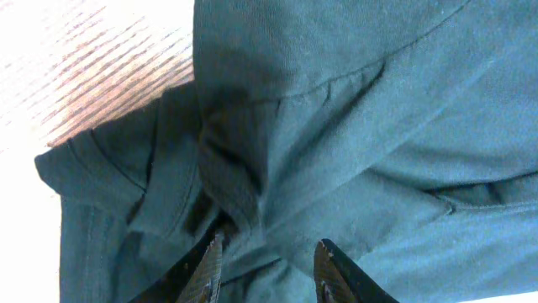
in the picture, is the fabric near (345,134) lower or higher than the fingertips The fabric near (345,134) is higher in the picture.
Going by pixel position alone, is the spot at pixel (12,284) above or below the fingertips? The spot at pixel (12,284) appears below the fingertips in the image.
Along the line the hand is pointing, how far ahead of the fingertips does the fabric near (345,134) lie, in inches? The approach-axis offset between the TCP and the fabric near (345,134) is 2.5in.
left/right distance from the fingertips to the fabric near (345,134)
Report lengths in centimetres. Seen from the wrist camera, the fabric near (345,134) is offset from the fingertips by 4.1cm right.
